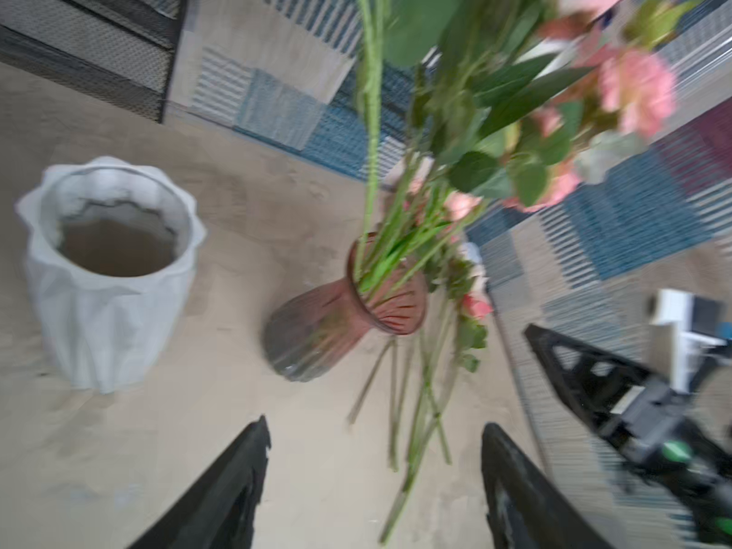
Input: Relative to the white faceted vase at (107, 214), does the stem at (357, 406) belong to the foreground or the background of the shot?
Output: the background
Input: Suppose the picture were reflected as in a mirror. Where would the white faceted vase at (107, 214) sit relative to the gripper, right or left?
Output: right
Input: Would a hand coming straight in from the right edge of the frame pass the stem at (357, 406)'s horizontal position before reaching the white faceted vase at (107, 214)'s?
Output: yes
Input: Moving at the same steady speed straight from the camera, which could the gripper reach first, the stem at (357, 406) or the white faceted vase at (107, 214)?
Output: the white faceted vase
Input: Using screen coordinates where y increases downward, is the dy needed to move a cursor from the white faceted vase at (107, 214) to the stem at (357, 406) positive or negative?
Output: positive
